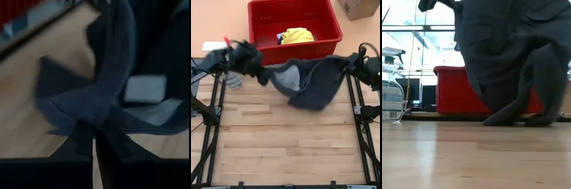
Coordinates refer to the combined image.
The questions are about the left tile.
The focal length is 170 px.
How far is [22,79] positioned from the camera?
0.461 meters

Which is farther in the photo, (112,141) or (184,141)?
(184,141)

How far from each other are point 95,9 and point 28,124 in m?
0.507

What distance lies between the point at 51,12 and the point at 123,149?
0.621m

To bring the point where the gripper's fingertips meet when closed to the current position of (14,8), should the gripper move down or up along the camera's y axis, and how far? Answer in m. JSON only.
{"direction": "up", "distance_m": 0.242}

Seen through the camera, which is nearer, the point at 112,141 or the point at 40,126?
the point at 112,141

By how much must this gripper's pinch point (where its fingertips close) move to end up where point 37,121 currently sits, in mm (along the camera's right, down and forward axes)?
(-152, 51, 325)

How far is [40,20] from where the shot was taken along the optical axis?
1.800 feet

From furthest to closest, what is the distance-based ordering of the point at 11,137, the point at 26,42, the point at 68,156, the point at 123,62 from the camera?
the point at 26,42 → the point at 11,137 → the point at 123,62 → the point at 68,156

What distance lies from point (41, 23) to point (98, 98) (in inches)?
21.73

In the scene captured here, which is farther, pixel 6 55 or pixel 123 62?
pixel 6 55

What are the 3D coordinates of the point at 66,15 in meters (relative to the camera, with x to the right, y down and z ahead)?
(-0.100, -0.285, 0.609)

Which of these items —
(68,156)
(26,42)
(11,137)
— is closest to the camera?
(68,156)

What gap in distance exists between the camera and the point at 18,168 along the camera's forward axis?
3.4 centimetres

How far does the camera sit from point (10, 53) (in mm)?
472

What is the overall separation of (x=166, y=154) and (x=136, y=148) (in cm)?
55.7

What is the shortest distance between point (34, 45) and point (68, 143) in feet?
1.668

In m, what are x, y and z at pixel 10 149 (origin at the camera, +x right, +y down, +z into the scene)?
(-0.200, 0.131, 0.386)

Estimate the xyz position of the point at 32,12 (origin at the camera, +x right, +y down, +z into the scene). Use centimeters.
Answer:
(-19.7, -26.0, 52.8)

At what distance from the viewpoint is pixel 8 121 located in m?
0.407

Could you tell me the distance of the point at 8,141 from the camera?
39.1 centimetres

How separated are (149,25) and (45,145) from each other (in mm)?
374

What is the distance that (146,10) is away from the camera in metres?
0.141

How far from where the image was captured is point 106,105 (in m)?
0.077

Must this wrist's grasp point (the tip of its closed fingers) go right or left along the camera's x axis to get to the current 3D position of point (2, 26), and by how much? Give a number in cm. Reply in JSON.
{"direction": "left", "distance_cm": 24.2}

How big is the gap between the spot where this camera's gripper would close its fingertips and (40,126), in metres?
0.358

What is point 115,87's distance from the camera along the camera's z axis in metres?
0.080
